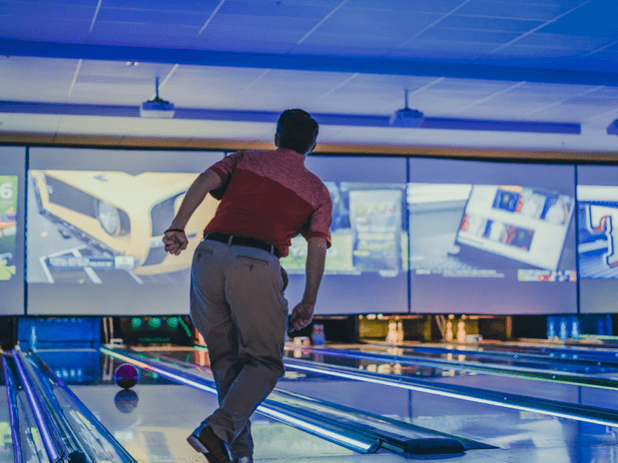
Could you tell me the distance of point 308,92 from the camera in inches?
322

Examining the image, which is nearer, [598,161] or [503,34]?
[503,34]

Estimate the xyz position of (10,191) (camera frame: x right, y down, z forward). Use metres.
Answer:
(-3.47, -0.47, 9.99)

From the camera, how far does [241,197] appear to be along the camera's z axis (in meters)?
2.48

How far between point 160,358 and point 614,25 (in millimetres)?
5152

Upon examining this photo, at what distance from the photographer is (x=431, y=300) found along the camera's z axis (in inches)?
432

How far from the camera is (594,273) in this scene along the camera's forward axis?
11416 mm

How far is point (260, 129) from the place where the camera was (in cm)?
980

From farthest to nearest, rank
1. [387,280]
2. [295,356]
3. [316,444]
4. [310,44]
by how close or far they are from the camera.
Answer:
[387,280] → [295,356] → [310,44] → [316,444]

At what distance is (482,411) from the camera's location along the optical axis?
4.19 metres

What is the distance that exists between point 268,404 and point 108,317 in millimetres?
6488

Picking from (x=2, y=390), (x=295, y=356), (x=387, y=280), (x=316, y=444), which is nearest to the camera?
(x=316, y=444)

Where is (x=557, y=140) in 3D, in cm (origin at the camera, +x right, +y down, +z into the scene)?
(308, -113, 1053)

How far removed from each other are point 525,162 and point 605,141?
1.12 meters

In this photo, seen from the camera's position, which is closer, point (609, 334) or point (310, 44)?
point (310, 44)

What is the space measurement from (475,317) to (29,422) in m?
8.40

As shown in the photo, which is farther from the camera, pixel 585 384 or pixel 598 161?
pixel 598 161

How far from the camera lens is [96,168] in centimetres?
1023

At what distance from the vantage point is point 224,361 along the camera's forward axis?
2435mm

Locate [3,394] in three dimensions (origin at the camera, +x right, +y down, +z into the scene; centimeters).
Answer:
(-189, 101, 532)

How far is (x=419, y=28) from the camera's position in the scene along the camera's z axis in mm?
6184

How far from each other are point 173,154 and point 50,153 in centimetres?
144

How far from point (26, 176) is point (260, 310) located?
331 inches
